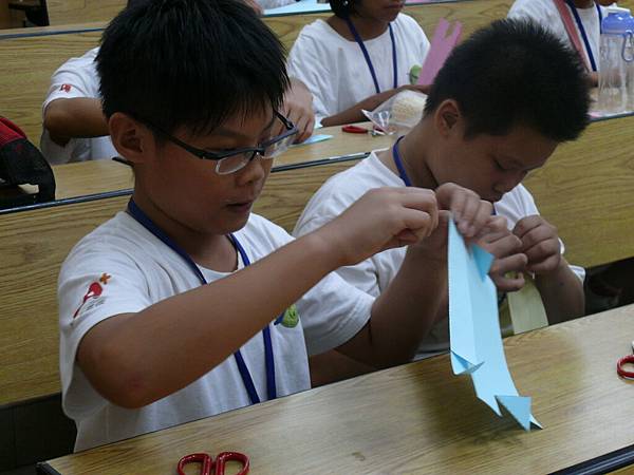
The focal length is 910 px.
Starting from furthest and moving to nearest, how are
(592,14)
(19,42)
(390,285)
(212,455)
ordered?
1. (592,14)
2. (19,42)
3. (390,285)
4. (212,455)

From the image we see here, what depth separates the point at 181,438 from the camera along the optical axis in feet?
2.73

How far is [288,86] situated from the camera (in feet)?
3.64

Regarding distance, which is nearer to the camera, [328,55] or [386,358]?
[386,358]

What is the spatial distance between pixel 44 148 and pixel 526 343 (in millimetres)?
1781

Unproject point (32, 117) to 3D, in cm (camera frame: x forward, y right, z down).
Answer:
(279, -87, -37)

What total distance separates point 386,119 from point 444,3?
1430 mm

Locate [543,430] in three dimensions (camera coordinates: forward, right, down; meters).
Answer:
(0.86, 0.21, 0.18)

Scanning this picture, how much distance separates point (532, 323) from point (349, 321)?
0.24m

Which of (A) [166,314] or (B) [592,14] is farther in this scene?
(B) [592,14]

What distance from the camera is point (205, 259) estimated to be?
1.11 m

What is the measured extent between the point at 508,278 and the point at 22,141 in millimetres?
952

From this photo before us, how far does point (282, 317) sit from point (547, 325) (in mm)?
332

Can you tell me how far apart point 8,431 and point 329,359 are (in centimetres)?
104

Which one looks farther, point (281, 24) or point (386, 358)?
point (281, 24)

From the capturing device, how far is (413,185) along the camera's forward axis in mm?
1535

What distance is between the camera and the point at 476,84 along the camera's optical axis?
1501mm

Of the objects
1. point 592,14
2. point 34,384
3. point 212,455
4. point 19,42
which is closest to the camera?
point 212,455

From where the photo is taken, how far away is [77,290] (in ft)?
3.09

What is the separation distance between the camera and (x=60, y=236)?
1752 millimetres

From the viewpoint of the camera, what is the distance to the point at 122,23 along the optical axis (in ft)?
3.40

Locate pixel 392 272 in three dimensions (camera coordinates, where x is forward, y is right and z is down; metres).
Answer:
(1.49, 0.12, 0.06)

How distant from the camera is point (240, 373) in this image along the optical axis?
1082mm
